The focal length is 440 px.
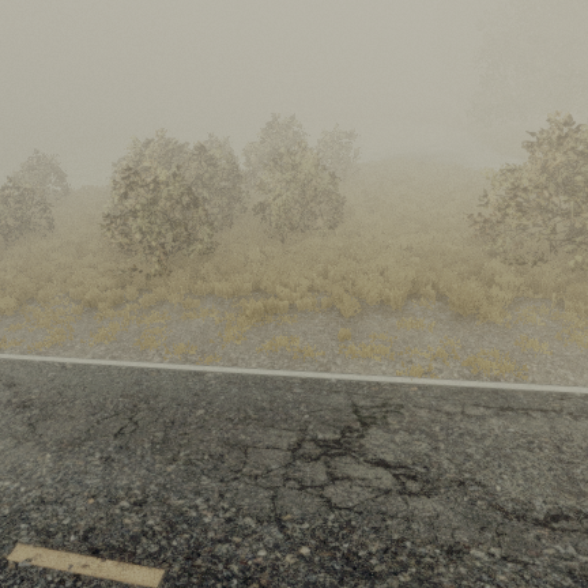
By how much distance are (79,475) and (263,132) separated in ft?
61.3

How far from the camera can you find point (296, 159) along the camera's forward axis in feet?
45.8

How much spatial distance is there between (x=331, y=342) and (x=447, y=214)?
29.8ft

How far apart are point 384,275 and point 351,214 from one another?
5.68 metres

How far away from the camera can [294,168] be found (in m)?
14.7

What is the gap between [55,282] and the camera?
12.0 m

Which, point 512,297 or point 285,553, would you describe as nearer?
point 285,553

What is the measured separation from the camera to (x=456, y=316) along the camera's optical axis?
927cm

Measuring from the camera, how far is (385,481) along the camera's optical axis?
5344 mm

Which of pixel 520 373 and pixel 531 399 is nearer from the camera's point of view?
pixel 531 399

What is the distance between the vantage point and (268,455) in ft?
19.1

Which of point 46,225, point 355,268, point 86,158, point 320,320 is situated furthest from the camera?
point 86,158

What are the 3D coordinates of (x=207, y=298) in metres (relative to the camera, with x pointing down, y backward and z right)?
(0.09, -10.99, -2.20)

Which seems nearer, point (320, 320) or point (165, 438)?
point (165, 438)

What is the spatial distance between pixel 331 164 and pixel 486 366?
1787 cm

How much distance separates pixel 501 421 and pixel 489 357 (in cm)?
193

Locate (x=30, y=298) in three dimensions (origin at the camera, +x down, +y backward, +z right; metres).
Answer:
(0.10, -11.84, -7.26)

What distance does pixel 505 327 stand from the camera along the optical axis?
874cm

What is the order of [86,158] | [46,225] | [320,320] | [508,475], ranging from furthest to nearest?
[86,158]
[46,225]
[320,320]
[508,475]

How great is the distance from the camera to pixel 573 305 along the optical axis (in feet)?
29.4

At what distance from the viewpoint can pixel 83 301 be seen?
10.9m

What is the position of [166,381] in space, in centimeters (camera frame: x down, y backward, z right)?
(149, -758, -220)

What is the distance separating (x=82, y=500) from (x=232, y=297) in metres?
6.11
